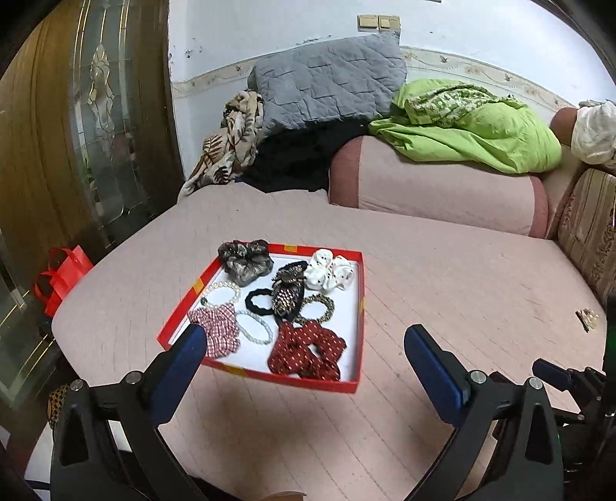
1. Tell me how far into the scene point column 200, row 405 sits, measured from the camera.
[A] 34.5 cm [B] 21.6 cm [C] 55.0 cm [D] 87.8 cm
[B]
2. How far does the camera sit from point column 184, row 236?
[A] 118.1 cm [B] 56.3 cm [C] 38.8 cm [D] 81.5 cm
[B]
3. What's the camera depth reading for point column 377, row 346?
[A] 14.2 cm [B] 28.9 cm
[B]
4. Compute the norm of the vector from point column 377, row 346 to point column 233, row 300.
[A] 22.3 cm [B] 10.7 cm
[A]
